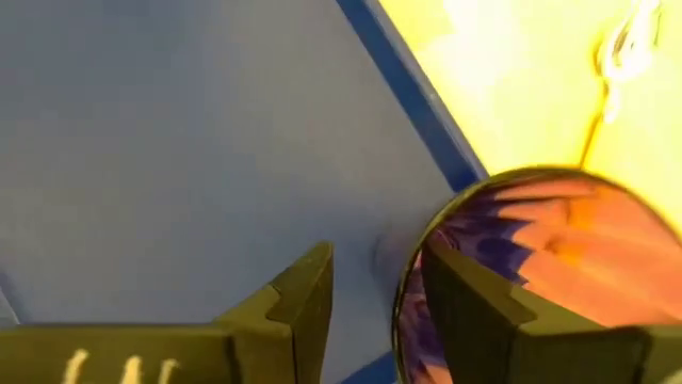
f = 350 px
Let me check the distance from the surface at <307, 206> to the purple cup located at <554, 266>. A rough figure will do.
19cm
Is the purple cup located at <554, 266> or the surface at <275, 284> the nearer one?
the surface at <275, 284>
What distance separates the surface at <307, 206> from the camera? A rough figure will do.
25cm
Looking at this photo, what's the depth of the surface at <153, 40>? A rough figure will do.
25cm
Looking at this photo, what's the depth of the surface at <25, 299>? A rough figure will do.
24cm
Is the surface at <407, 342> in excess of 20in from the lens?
no
